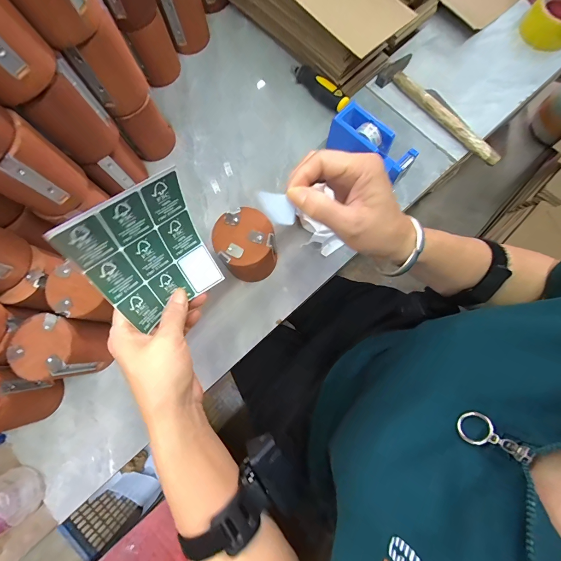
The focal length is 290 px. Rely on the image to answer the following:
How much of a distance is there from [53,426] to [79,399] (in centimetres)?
4.7

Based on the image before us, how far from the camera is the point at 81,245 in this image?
0.214 meters

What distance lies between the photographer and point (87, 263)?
0.755ft

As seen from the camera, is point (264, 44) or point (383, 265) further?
point (264, 44)

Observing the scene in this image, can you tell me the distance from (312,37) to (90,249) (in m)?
0.470

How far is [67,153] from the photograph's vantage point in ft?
1.219

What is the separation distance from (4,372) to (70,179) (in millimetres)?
251

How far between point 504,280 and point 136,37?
61.4cm

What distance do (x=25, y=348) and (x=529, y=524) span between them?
18.60 inches

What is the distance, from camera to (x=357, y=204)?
25.0 cm

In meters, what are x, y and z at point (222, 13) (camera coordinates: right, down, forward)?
(-0.111, -0.512, 0.564)

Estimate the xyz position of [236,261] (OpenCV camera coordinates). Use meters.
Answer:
(-0.054, -0.024, 0.365)

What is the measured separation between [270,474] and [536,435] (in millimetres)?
214

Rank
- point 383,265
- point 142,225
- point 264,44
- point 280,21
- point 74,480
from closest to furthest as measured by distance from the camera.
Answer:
point 142,225, point 383,265, point 74,480, point 280,21, point 264,44

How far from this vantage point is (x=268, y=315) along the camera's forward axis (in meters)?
0.451

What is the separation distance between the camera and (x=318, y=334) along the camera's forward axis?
0.553 metres

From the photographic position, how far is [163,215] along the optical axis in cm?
25.8

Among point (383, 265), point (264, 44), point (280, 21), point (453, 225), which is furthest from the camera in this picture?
point (453, 225)

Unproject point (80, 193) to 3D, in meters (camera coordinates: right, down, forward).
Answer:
(-0.260, -0.113, 0.384)

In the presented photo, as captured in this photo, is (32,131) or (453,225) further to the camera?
(453,225)

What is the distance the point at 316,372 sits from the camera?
558mm

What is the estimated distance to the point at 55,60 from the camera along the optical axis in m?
0.301

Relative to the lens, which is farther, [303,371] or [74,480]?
[303,371]
